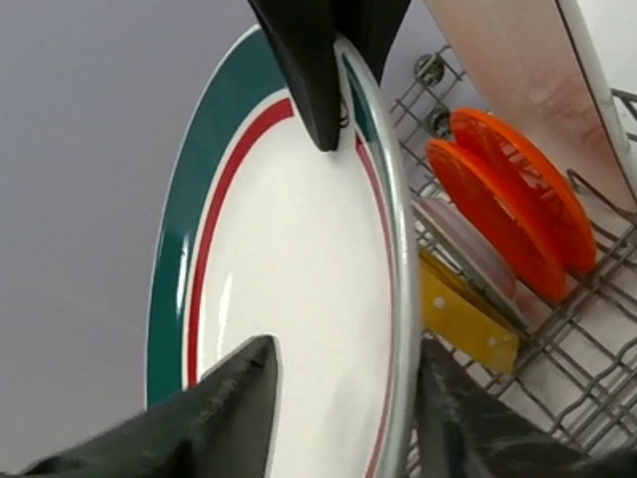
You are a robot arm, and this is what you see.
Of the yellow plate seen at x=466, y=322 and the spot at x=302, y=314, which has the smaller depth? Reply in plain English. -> The spot at x=302, y=314 is closest.
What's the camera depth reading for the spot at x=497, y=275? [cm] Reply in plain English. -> I'd estimate 41.4 centimetres.
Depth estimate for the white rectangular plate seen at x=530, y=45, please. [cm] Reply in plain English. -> About 37.3 centimetres.
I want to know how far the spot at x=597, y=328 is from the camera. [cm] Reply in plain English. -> Close to 42.0 centimetres.
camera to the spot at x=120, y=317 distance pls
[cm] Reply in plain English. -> I'd say 64.9 centimetres.
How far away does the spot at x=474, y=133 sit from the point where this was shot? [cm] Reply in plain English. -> Estimated at 41.4 centimetres.
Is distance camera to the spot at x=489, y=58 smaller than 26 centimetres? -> No.
